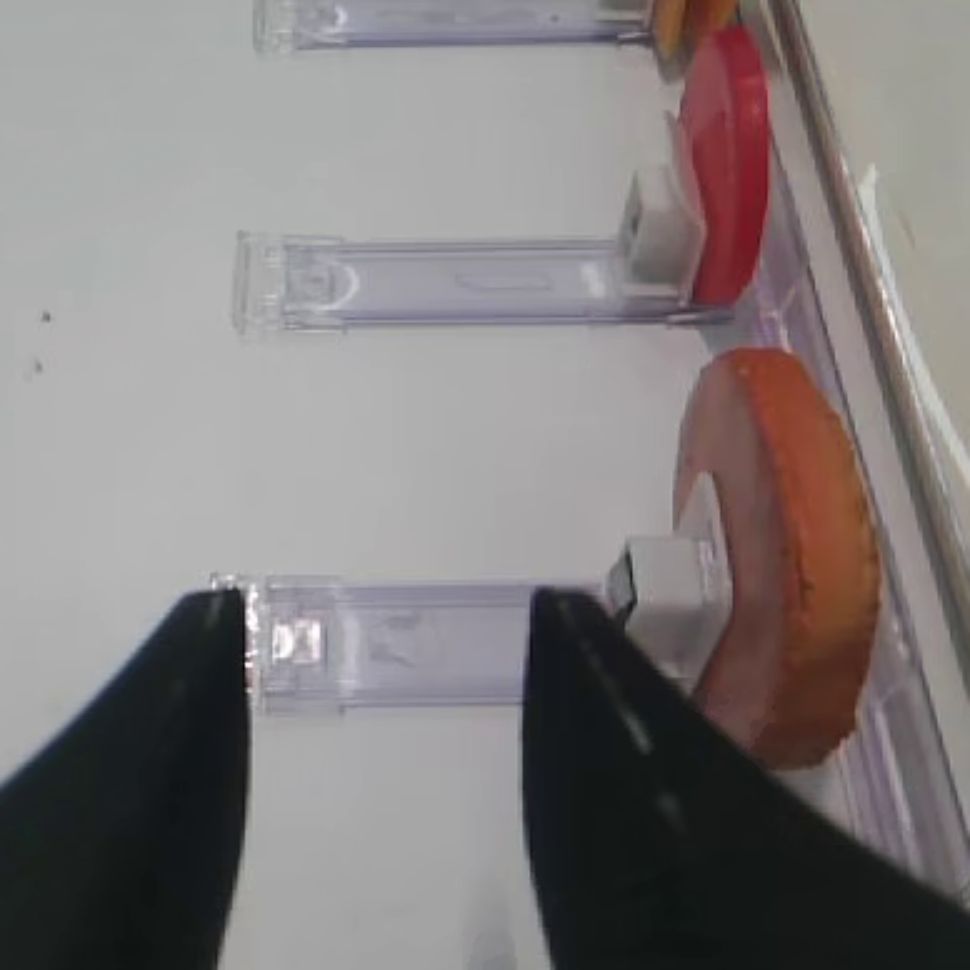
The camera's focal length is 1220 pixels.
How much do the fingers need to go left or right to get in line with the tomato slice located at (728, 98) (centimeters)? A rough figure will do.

Something like 10 cm to the right.

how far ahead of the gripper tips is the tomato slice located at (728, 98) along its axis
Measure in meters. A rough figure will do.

About 0.24 m, forward only.

